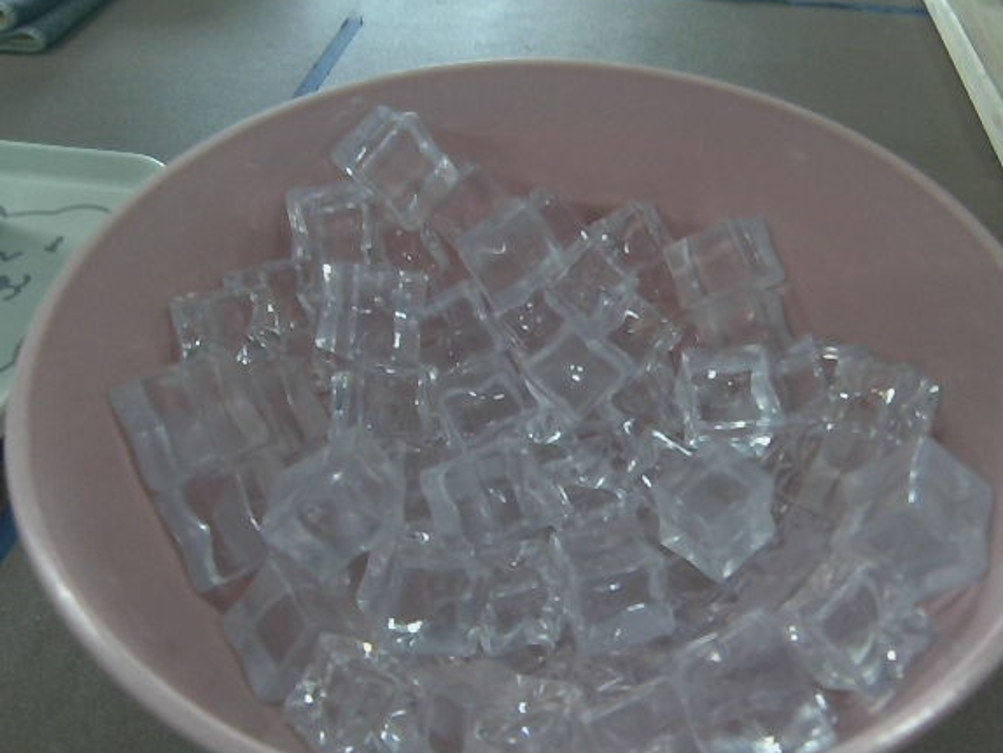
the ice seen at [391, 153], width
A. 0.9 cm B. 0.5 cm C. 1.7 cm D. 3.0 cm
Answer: D. 3.0 cm
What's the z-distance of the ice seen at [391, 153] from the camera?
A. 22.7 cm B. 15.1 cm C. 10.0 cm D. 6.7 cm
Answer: A. 22.7 cm
